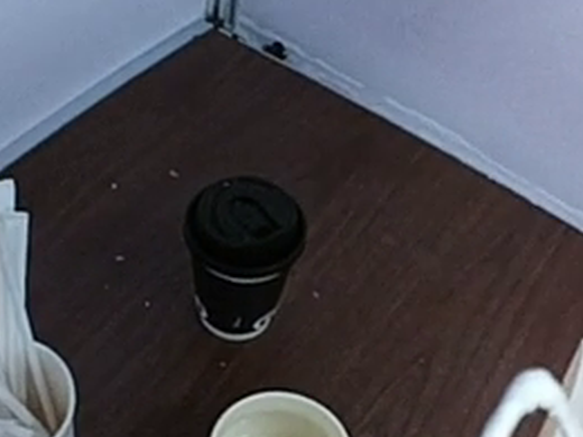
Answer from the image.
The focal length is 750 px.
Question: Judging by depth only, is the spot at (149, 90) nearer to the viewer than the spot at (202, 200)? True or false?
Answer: False

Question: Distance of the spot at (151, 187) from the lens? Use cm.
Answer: Approximately 70.4 centimeters

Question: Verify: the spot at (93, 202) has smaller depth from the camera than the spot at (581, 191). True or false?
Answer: True

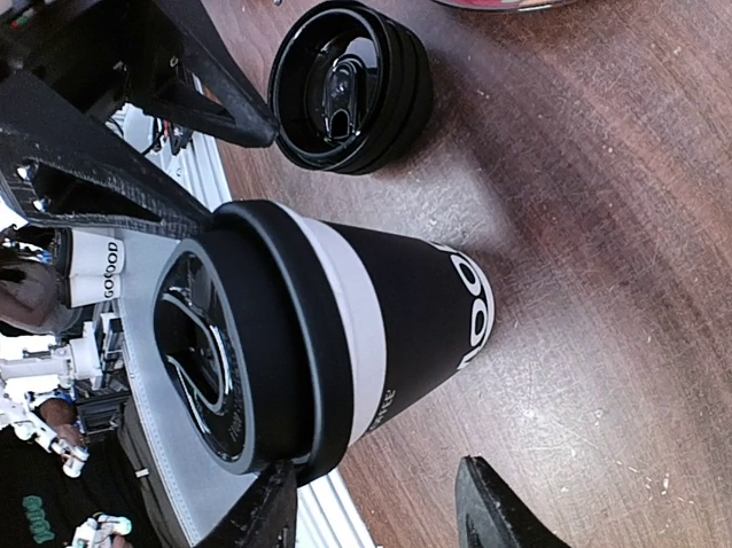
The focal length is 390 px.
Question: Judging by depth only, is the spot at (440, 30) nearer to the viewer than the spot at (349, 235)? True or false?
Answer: False

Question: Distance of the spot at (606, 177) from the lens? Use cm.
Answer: Approximately 13.5 centimeters

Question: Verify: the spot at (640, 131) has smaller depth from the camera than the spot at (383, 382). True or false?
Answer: False

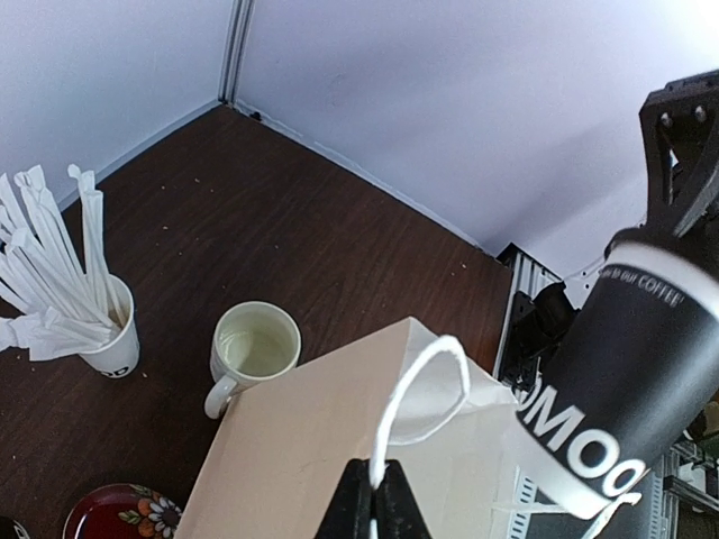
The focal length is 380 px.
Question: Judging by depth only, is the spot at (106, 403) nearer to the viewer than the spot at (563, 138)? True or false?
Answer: True

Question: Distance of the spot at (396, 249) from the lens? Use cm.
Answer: Approximately 63.6 centimeters

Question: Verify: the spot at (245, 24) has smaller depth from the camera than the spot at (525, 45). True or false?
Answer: False

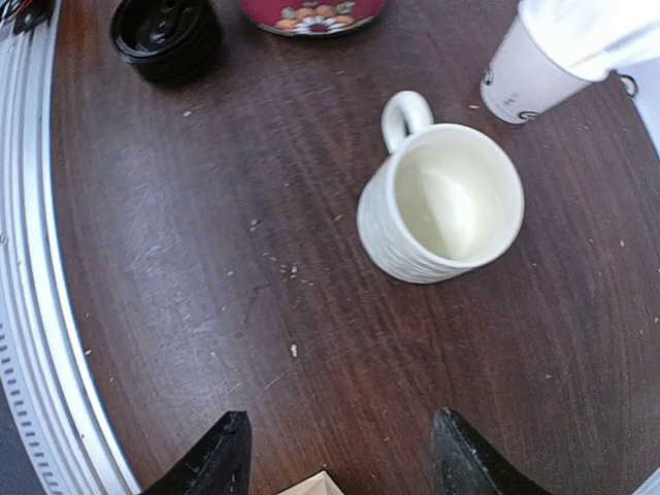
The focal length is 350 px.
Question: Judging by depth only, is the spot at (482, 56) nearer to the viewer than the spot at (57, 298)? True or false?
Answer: False

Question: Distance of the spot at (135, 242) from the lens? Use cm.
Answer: Approximately 26.0 centimeters

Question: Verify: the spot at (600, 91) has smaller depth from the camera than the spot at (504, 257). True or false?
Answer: False

